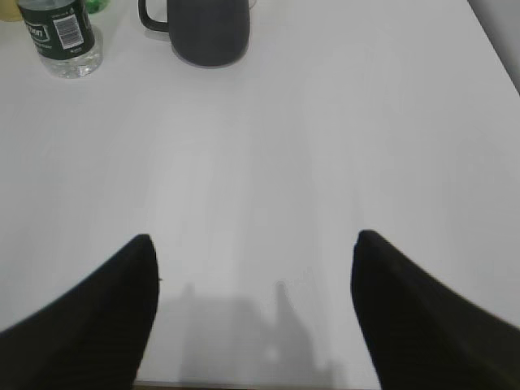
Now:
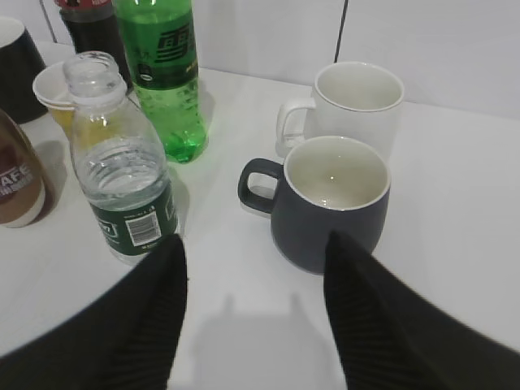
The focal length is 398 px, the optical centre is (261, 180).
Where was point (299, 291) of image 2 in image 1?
[198, 79]
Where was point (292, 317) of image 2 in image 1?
[195, 92]
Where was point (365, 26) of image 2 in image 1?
out of view
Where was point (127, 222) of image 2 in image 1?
[54, 22]
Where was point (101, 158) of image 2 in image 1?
out of view
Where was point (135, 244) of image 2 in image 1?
[64, 46]
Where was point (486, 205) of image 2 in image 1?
[327, 19]
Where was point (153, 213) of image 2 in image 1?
[74, 16]
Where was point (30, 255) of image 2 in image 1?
out of view
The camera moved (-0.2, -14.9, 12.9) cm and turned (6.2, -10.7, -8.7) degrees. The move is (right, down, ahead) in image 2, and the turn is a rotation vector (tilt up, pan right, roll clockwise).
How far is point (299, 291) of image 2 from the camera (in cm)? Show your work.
In image 1: (198, 79)
Lens distortion: small
Without the rotation = (198, 79) rotated by (-6.2, 10.7, 8.7) degrees = (285, 122)
Disparity in y = 122 - 291 = -169 px
Pixels from centre = 122 - 180 = -58 px
Depth = (focal length * move down - pixels from centre * move ahead) / disparity = (398 * (-14.9) - (-58) * 12.9) / (-169) = (-5930.2 - (-748.2)) / (-169) = -5182 / (-169) = 30.7 cm
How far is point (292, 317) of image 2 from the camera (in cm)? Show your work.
In image 1: (195, 92)
Lens distortion: small
Without the rotation = (195, 92) rotated by (-6.2, 10.7, 8.7) degrees = (281, 134)
Disparity in y = 134 - 317 = -183 px
Pixels from centre = 134 - 180 = -46 px
Depth = (focal length * move down - pixels from centre * move ahead) / disparity = (398 * (-14.9) - (-46) * 12.9) / (-183) = (-5930.2 - (-593.4)) / (-183) = -5336.8 / (-183) = 29.2 cm
